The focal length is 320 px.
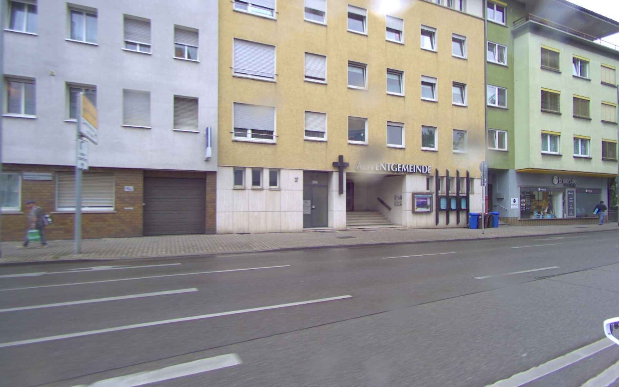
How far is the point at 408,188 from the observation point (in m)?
18.5

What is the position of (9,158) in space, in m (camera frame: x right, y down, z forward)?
(-10.79, -1.26, 11.31)

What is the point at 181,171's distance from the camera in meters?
14.1

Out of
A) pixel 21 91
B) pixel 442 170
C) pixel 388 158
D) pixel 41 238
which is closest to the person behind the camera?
pixel 41 238

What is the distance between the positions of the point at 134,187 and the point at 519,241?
51.6ft

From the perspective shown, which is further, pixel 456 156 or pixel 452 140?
pixel 452 140

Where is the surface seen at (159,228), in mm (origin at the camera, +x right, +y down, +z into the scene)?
(-6635, 1376, 13777)

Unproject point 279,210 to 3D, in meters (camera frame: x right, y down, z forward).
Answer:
(-1.59, 0.68, 15.51)

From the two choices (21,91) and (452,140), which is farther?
(452,140)

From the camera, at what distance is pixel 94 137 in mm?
11106

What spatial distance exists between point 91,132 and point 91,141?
1922mm

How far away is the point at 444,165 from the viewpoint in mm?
19696

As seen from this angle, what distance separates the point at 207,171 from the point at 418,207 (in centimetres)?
1209

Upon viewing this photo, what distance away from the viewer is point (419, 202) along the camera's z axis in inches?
740

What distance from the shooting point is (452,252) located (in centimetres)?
971

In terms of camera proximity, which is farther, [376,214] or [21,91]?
[376,214]

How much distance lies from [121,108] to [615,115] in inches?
1375

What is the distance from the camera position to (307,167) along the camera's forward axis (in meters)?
16.7

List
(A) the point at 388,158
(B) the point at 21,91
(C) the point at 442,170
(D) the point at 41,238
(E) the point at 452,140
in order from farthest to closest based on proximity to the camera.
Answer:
(E) the point at 452,140
(C) the point at 442,170
(A) the point at 388,158
(B) the point at 21,91
(D) the point at 41,238

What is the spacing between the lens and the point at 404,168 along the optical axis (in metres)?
18.5

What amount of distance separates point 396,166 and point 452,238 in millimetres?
5266

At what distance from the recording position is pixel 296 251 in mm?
15745

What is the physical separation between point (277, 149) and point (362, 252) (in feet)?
24.8
